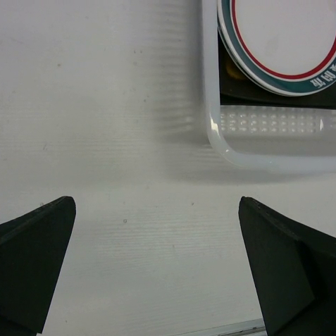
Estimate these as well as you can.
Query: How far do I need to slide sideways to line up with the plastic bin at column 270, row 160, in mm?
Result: Maybe 102 mm right.
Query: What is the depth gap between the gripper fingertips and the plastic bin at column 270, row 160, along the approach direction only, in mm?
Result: 86 mm.
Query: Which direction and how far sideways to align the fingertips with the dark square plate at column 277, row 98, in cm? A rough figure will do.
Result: Looks like 14 cm right.
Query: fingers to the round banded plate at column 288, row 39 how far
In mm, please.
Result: Close to 288 mm.
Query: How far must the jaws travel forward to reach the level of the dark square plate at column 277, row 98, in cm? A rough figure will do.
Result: About 19 cm, forward only.
